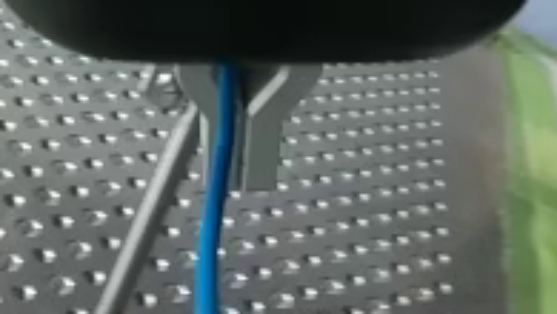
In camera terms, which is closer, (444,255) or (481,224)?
(444,255)

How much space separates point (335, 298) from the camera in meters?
0.358

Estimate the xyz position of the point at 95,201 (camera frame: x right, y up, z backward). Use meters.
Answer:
(-0.073, -0.018, -0.342)

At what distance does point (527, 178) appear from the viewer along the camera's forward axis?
50.4 centimetres

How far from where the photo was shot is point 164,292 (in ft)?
1.052

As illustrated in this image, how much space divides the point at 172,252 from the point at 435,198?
0.536ft

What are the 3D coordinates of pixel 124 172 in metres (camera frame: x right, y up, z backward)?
(-0.065, -0.007, -0.363)

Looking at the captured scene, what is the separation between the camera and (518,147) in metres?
0.530

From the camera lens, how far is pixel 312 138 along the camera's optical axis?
0.447m

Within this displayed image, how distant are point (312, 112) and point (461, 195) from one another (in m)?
0.086

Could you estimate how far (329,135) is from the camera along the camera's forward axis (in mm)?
457

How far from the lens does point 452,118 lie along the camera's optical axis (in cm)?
52.5

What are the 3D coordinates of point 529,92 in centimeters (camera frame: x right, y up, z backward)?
(16.5, 4.3, -60.1)

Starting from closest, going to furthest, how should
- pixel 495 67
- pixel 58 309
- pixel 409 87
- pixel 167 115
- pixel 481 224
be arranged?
pixel 58 309
pixel 167 115
pixel 481 224
pixel 409 87
pixel 495 67

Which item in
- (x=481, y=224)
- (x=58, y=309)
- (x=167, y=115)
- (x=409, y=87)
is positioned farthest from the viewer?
(x=409, y=87)

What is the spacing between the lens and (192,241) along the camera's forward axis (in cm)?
34.8

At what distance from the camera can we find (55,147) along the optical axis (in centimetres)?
35.8

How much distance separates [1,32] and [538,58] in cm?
41.8

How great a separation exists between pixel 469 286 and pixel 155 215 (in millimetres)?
200

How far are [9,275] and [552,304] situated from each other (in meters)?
0.252

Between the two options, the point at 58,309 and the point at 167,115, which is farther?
the point at 167,115

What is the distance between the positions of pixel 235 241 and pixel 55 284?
3.30 inches
